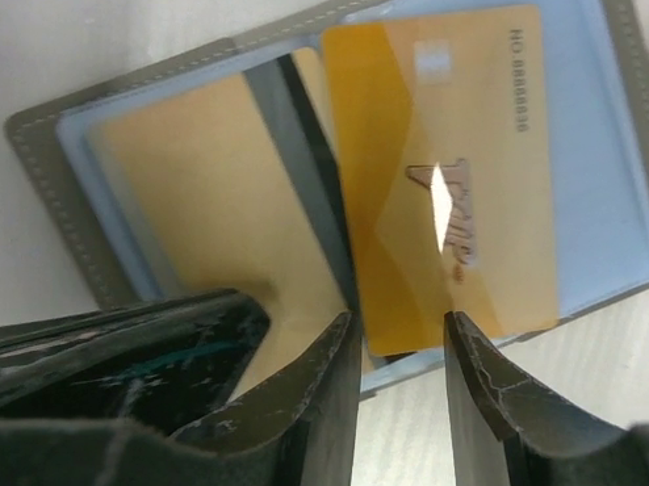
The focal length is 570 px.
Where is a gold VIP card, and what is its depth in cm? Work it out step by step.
Pixel: (435, 78)
Opposite edges: (342, 193), (550, 167)
Size in pixels = sqrt((550 - 342)^2 + (193 - 167)^2) = 210 px
True size: about 5.5 cm
Depth = focal length * true size / size in pixels = 570 * 5.5 / 210 = 14.9 cm
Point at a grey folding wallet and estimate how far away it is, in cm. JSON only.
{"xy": [624, 95], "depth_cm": 15.1}
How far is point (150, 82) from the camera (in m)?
0.140
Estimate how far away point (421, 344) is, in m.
0.158
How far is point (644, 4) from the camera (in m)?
0.155
